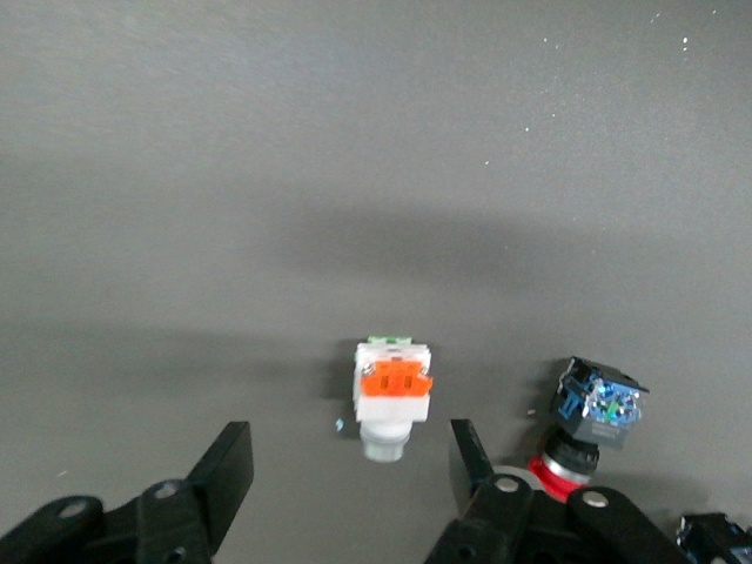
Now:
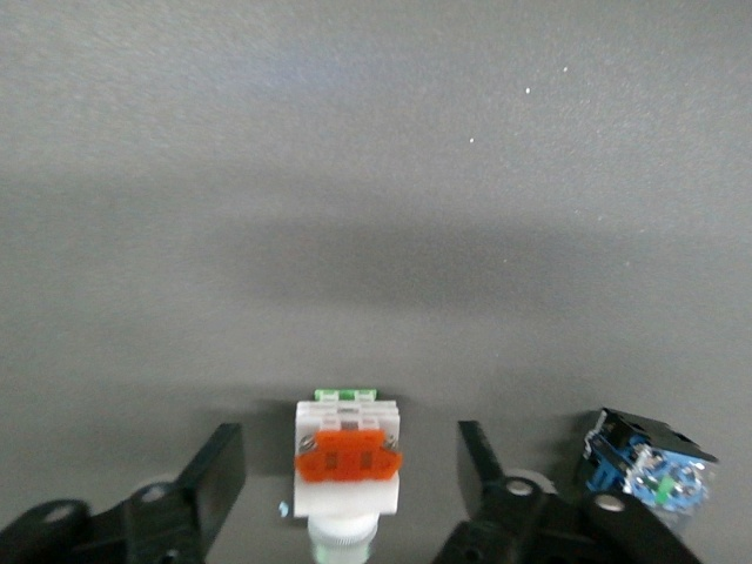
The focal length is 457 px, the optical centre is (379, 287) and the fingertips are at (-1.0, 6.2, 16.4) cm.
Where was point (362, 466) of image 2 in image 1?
[404, 386]
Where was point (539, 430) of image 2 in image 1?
[527, 371]
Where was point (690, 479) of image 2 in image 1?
[629, 404]
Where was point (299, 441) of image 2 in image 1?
[360, 368]
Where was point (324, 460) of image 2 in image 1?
[380, 381]
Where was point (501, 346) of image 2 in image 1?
[500, 308]
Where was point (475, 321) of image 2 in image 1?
[482, 290]
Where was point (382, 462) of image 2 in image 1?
[418, 384]
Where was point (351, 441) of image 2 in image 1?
[399, 368]
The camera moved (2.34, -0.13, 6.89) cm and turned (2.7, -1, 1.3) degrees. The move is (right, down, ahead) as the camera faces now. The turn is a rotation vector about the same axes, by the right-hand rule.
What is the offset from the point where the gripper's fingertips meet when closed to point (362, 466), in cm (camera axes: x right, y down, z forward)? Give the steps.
Match in image 1: (404, 386)
Lens distortion: small
Without the rotation = (404, 386) rotated by (-2.7, 1, -1.3) degrees = (415, 408)
Disparity in y = 408 - 466 = -58 px
Pixels from centre = 408 - 287 = 121 px
Depth = (focal length · move down - pixels from centre · move ahead) / disparity = (457 · (-0.13) - 121 · 6.89) / (-58) = (-59.41 - 833.69) / (-58) = -893.1 / (-58) = 15.4 cm
Right of the camera = (x - centre x) · depth / focal length = (362 - 379) · 15.4 / 457 = -0.6 cm
Down from the camera = (y - centre y) · depth / focal length = (466 - 287) · 15.4 / 457 = 6.0 cm
Offset = (right, down, depth) - fingertips = (-0.6, 6.0, 15.4) - (-1.0, 6.2, 16.4) = (0.4, -0.2, -1.0) cm
Between the fingers? yes
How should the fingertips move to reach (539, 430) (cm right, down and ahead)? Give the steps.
Match in image 1: (527, 371)
Lens distortion: small
Without the rotation = (527, 371) rotated by (-2.7, 1, -1.3) degrees = (540, 390)
Disparity in y = 390 - 430 = -40 px
Pixels from centre = 390 - 287 = 103 px
Depth = (focal length · move down - pixels from centre · move ahead) / disparity = (457 · (-0.13) - 103 · 6.89) / (-40) = (-59.41 - 709.67) / (-40) = -769.08 / (-40) = 19.2 cm
Right of the camera = (x - centre x) · depth / focal length = (539 - 379) · 19.2 / 457 = 6.7 cm
Down from the camera = (y - centre y) · depth / focal length = (430 - 287) · 19.2 / 457 = 6.0 cm
Offset = (right, down, depth) - fingertips = (6.7, 6.0, 19.2) - (-1.0, 6.2, 16.4) = (7.7, -0.2, 2.8) cm
Between the fingers? no
